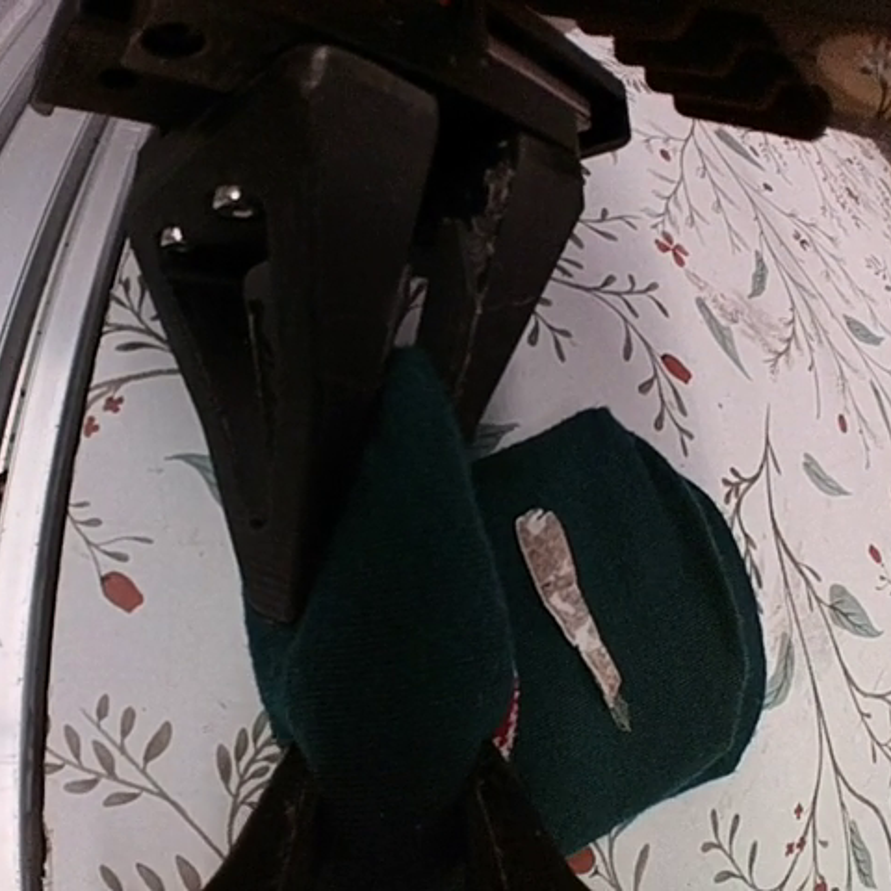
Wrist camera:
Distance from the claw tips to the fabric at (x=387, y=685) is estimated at 0.024 m.
